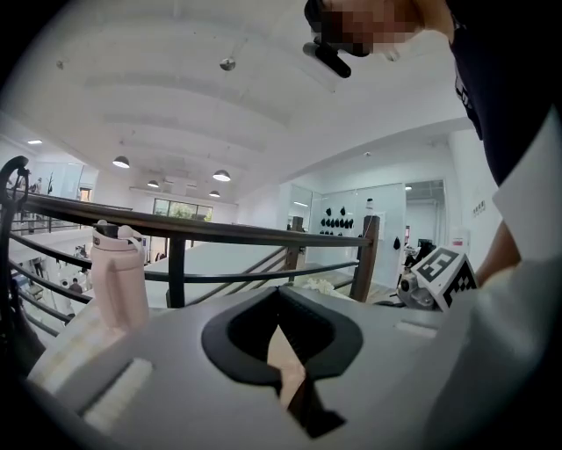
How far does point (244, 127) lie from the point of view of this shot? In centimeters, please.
Maybe 327.5 centimeters.
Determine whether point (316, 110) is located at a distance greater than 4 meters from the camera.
no
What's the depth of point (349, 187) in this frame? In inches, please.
147.1 inches, roughly.
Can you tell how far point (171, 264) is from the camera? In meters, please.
Looks like 0.414 meters.
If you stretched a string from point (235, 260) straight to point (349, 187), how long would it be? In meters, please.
~3.736 meters
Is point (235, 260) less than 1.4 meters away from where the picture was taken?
no
